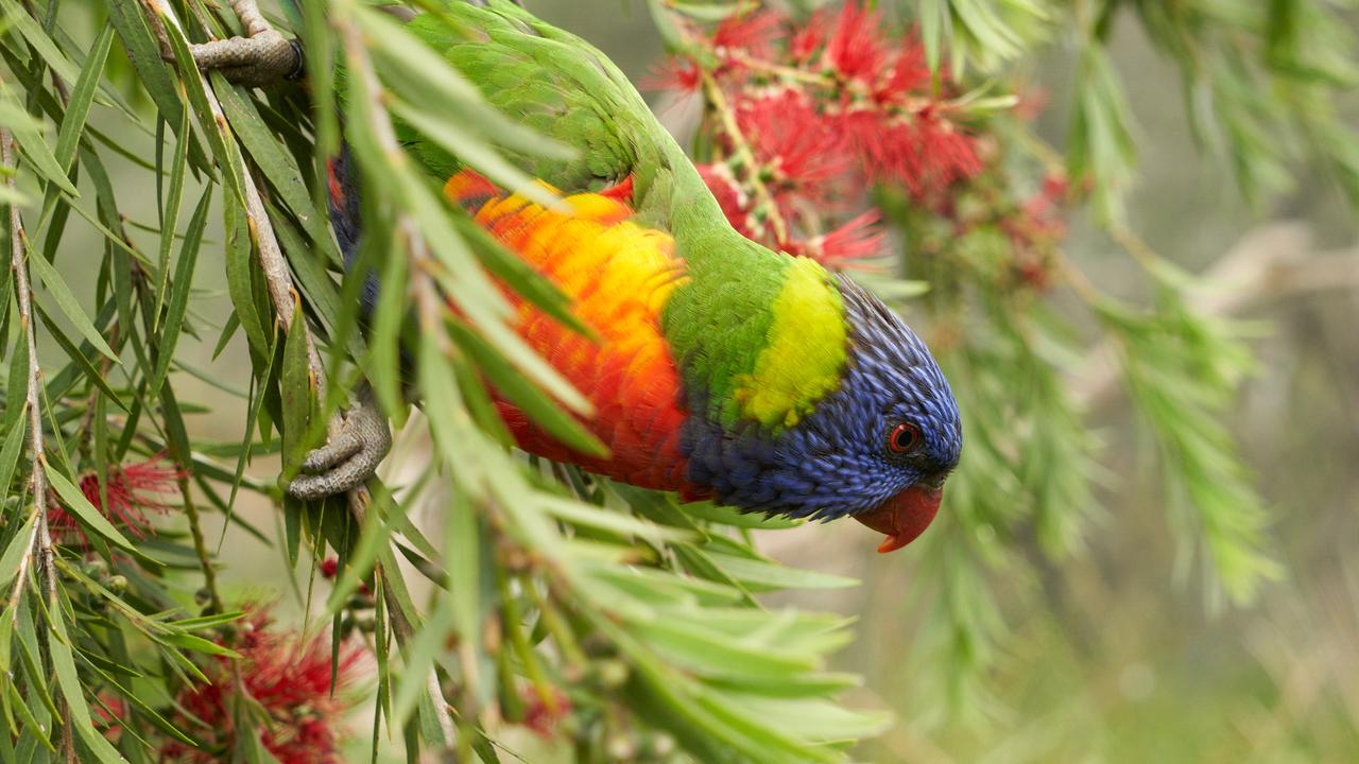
How long would a straight line from the red bottlebrush flower at (275, 692) to the narrow green leaf at (170, 221) be? (in inches) Round it. Don't use digits.
Answer: Four inches
Tell me the distance between the point at (597, 619) and the point at (623, 420). (in inches) Round it. Don't use digits.
Answer: Five inches
Does the narrow green leaf at (170, 221) appear closer to the camera than the red bottlebrush flower at (275, 692) in this picture? Reply YES or NO.
Answer: YES
